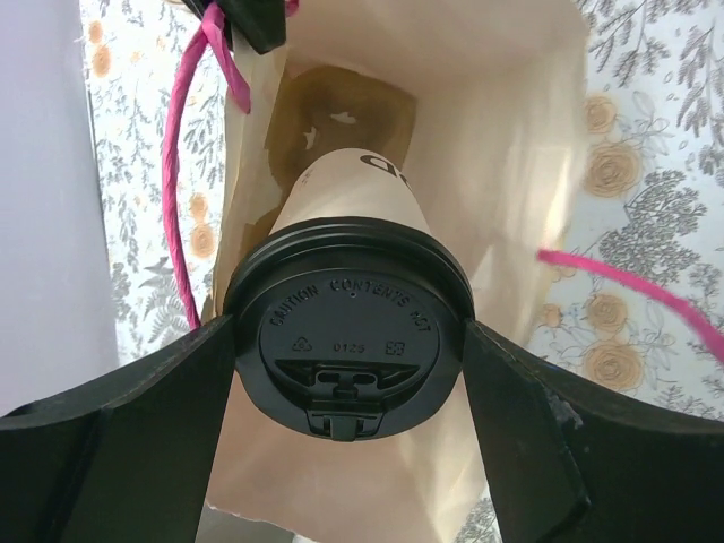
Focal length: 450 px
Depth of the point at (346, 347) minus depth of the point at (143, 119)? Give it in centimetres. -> roughly -40.0 cm
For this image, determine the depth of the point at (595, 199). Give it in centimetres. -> roughly 32.8 cm
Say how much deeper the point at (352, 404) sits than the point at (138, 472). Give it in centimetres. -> roughly 7.6 cm
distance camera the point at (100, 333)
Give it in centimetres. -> roughly 61.2 cm
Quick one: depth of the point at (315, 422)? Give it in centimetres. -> roughly 15.8 cm
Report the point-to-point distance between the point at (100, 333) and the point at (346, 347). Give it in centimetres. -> roughly 58.3 cm
